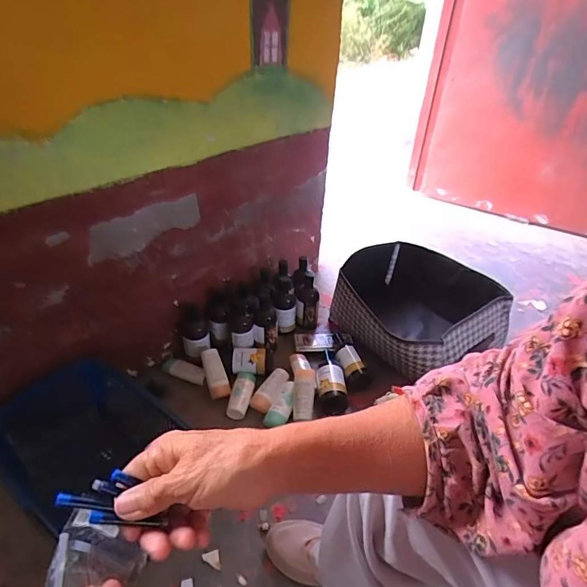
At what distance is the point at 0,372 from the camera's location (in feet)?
2.362

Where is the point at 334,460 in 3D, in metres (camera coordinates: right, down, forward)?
(0.030, 0.122, 0.295)

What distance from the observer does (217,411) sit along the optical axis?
3.106 ft

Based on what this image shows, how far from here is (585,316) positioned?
232mm

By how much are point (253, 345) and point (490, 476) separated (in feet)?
2.632

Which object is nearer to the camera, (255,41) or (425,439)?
(425,439)

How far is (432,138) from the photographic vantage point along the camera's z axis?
2.270 meters

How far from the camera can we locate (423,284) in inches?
49.77

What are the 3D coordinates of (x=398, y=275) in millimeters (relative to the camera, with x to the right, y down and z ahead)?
(338, -58, 1300)

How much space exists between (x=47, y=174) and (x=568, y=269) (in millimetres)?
1794

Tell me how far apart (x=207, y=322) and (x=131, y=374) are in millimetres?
215

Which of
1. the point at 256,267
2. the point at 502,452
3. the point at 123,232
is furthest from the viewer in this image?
the point at 256,267

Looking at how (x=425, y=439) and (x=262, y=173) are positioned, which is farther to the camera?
(x=262, y=173)

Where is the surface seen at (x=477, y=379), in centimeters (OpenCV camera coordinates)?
(14.7, 6.8, 32.3)

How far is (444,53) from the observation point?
2308 mm

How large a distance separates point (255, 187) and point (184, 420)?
23.97 inches

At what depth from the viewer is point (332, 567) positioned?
0.597 m

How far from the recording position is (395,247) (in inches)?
51.47

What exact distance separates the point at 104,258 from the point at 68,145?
0.703 feet

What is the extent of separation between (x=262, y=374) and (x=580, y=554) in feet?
2.754

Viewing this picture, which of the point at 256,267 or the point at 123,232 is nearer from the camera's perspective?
the point at 123,232

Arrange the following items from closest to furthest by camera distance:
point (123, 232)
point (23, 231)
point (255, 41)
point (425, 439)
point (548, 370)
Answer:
point (548, 370), point (425, 439), point (23, 231), point (123, 232), point (255, 41)

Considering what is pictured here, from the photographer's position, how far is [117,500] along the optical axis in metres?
0.274
